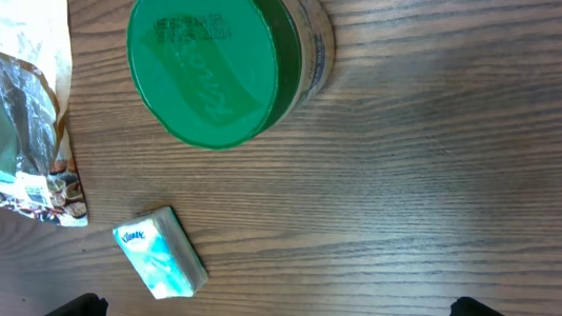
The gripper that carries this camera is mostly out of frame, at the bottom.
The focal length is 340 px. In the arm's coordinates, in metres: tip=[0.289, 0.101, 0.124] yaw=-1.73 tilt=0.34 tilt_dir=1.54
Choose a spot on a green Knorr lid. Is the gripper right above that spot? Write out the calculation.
Green Knorr lid: pixel (216, 47)
Spot straight below the gripper: (360, 152)
Offset right in the image ≈ -0.045 m
Offset up in the image ≈ 0.064 m
Image right, in the arm's axes = (cos(yaw), sin(yaw)) = (cos(-1.73), sin(-1.73)) = (-0.159, -0.987)
Image up, in the arm's axes = (-sin(yaw), cos(yaw)) = (0.987, -0.159)
Move = offset right × image right + offset up × image up = -0.045 × (-0.159, -0.987) + 0.064 × (0.987, -0.159) = (0.070, 0.034) m
New position = tip + move = (0.289, 0.101) + (0.070, 0.034) = (0.359, 0.135) m
Distance to move = √(0.070² + 0.034²) = 0.078 m
Lined up (within 0.02 m)? 0.078 ≥ 0.02, so no
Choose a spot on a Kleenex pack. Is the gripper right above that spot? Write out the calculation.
Kleenex pack: pixel (153, 240)
Spot straight below the gripper: (360, 152)
Offset right in the image ≈ -0.149 m
Offset up in the image ≈ -0.085 m
Image right, in the arm's axes = (cos(yaw), sin(yaw)) = (cos(-1.73), sin(-1.73)) = (-0.159, -0.987)
Image up, in the arm's axes = (-sin(yaw), cos(yaw)) = (0.987, -0.159)
Move = offset right × image right + offset up × image up = -0.149 × (-0.159, -0.987) + (-0.085) × (0.987, -0.159) = (-0.060, 0.161) m
New position = tip + move = (0.289, 0.101) + (-0.060, 0.161) = (0.229, 0.262) m
Distance to move = √((-0.060)² + 0.161²) = 0.172 m
Lined up (within 0.02 m)? 0.172 ≥ 0.02, so no
